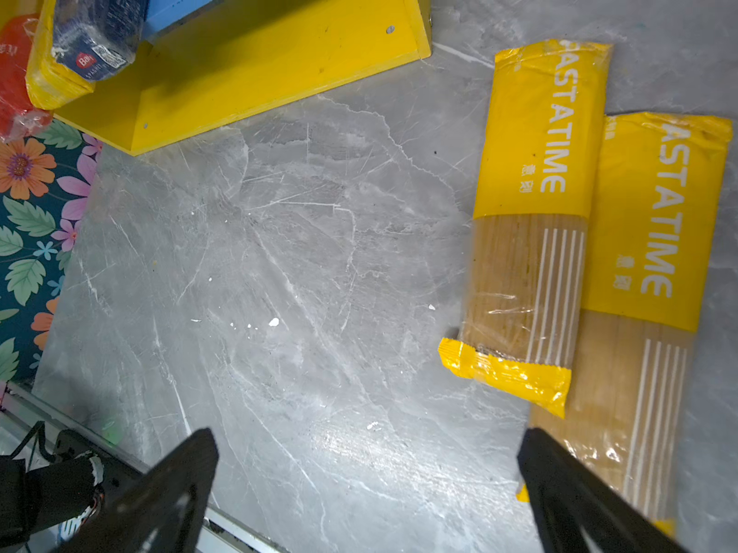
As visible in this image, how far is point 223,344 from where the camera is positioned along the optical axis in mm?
373

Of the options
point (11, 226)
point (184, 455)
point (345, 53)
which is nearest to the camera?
point (184, 455)

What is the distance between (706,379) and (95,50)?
1.724ft

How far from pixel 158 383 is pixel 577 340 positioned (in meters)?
0.467

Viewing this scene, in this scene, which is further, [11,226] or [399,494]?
[11,226]

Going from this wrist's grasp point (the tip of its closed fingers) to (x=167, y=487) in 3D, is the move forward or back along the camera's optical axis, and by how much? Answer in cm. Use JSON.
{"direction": "back", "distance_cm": 2.0}

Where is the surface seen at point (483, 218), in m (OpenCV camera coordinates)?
(0.093, -0.045, 0.253)

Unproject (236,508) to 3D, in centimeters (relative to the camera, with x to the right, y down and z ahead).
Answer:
(-13.8, 22.6, 32.9)

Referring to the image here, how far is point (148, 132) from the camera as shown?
0.495 m

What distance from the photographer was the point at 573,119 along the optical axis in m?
0.227

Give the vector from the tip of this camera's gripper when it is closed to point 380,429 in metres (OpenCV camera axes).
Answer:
(0.013, 0.081, 0.187)

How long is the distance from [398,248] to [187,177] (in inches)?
14.00

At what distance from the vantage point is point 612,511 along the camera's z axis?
6.4 cm

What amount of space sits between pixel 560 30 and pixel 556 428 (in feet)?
1.035

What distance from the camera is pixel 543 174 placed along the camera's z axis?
0.228 metres

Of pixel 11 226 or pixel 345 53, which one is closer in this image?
pixel 345 53

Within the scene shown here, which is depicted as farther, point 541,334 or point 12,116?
point 12,116

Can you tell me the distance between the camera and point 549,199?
0.728 ft

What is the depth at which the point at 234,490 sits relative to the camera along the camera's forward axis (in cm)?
33.3

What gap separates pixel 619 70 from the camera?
25.2cm

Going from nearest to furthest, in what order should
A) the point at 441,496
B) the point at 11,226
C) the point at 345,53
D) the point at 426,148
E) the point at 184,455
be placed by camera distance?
the point at 184,455 < the point at 441,496 < the point at 426,148 < the point at 345,53 < the point at 11,226

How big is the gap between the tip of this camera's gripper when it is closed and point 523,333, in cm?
15.9

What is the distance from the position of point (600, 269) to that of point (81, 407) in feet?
2.178

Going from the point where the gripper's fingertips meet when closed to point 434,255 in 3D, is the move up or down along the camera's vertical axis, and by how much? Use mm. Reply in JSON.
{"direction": "up", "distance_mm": 67}

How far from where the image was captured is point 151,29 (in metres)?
0.297

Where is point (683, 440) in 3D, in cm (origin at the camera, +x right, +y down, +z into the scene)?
(20.3, 10.0, 20.4)

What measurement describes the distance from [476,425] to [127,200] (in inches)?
23.60
